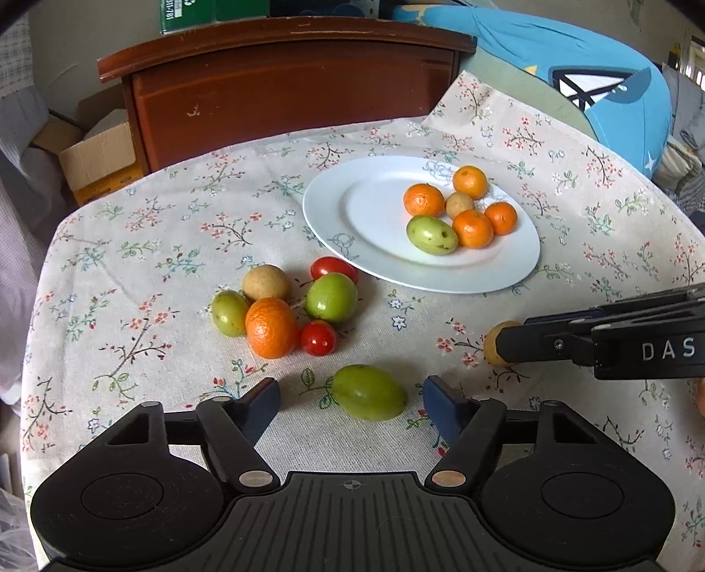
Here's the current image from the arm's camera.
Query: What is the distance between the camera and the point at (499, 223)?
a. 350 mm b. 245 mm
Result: b.
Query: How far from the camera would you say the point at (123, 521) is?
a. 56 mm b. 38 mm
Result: b.
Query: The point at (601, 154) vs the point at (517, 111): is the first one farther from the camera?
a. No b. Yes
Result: a.
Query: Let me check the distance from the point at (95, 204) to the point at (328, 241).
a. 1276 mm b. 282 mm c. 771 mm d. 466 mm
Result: b.
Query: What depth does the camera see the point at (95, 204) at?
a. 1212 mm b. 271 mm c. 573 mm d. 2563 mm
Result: b.
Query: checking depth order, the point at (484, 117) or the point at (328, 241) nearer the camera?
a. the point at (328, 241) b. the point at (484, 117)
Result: a.
